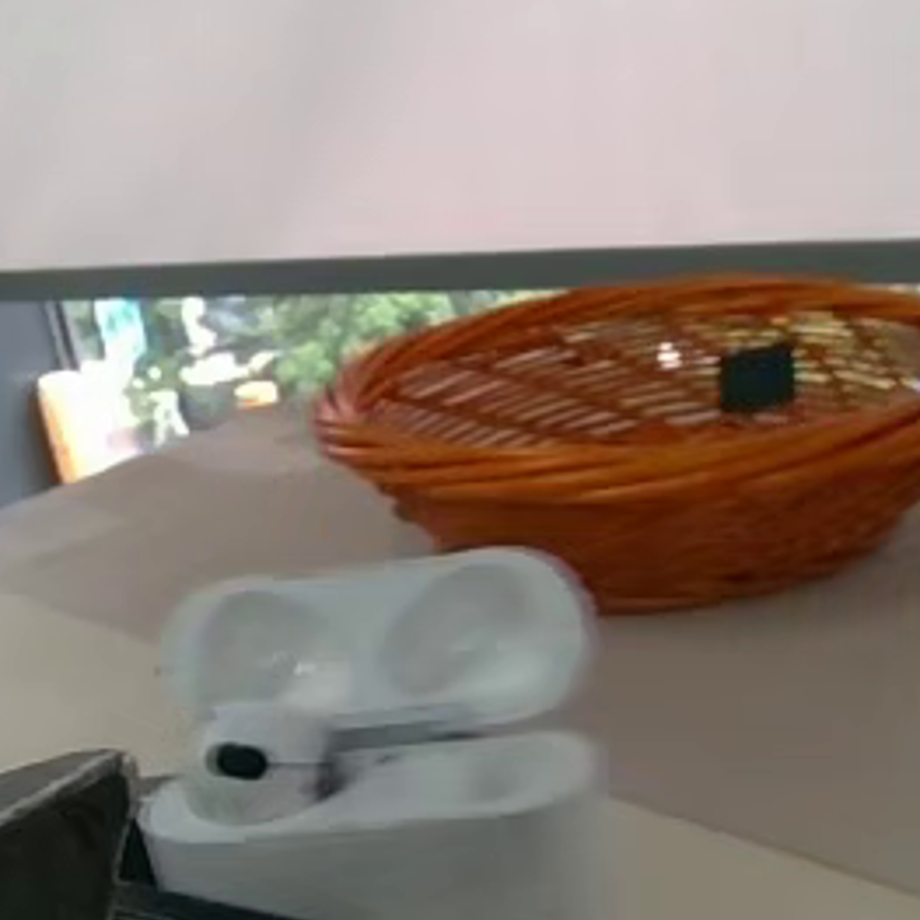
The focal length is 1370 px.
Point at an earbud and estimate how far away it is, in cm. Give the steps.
Pixel: (260, 771)
Edges: (194, 764), (334, 764)
Span in pixels = 334 - 194 = 140 px
True span ≈ 1.7 cm
Depth = focal length * true span / span in pixels = 1370 * 1.7 / 140 = 16.6 cm
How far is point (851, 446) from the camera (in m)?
0.434
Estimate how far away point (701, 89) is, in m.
0.844
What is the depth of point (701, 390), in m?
0.628
